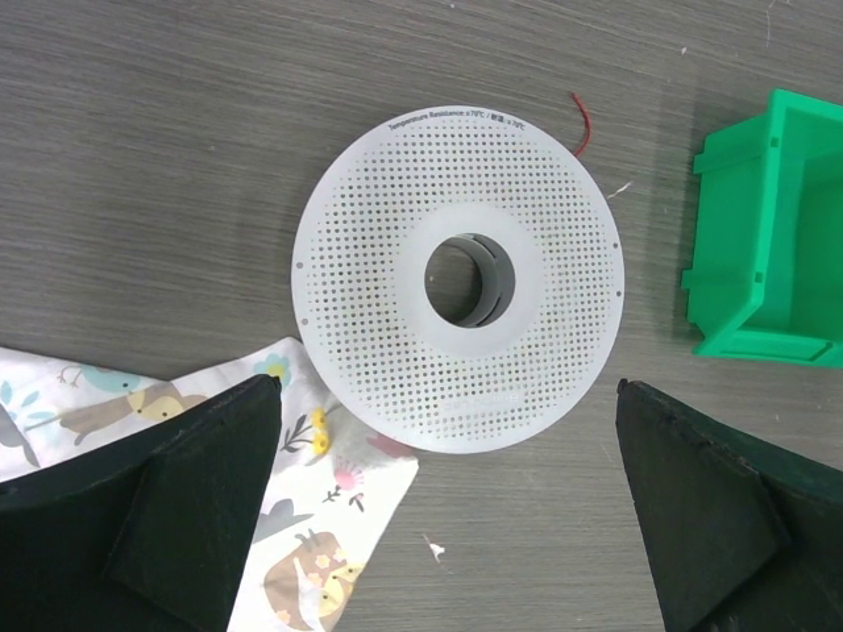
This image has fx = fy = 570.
the white perforated spool, width
(Unit: m)

About 0.195 m

What's the distance between the cloth near column 4, row 411 and the white perforated spool near column 455, row 171? (Unit: m)

About 0.287 m

